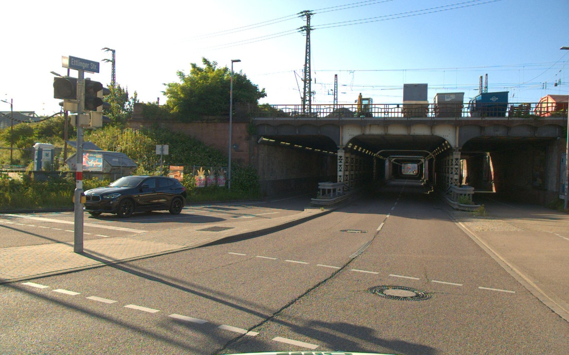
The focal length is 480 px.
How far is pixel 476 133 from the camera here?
31.9 m

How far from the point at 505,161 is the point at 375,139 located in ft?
55.1

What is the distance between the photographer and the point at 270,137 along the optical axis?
3730cm

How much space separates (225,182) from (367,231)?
17837 mm

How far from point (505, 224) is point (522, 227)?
2.42 ft

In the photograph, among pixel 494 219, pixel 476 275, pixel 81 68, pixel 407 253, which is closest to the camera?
pixel 476 275

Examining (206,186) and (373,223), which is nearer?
(373,223)

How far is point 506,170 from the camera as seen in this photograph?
47461mm

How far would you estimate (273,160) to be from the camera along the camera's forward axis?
129 ft

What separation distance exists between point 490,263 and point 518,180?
35849mm

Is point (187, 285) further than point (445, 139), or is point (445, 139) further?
point (445, 139)

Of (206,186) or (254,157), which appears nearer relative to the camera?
(206,186)

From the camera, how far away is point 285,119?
3463 centimetres

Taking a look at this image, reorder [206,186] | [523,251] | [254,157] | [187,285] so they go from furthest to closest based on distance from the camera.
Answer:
[254,157], [206,186], [523,251], [187,285]

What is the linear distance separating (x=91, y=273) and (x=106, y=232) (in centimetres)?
550

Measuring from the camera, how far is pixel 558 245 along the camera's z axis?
12.0 metres

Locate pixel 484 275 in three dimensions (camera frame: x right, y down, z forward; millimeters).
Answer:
(3343, 1651, 8188)

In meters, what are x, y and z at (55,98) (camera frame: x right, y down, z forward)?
(-4.21, -1.31, 8.64)

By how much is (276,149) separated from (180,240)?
95.0 feet

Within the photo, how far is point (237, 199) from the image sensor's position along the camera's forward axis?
3109cm

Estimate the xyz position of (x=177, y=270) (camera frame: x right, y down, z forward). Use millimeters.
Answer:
(-1834, 1507, 7882)

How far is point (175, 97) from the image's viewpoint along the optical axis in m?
37.4

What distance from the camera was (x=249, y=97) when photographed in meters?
36.3
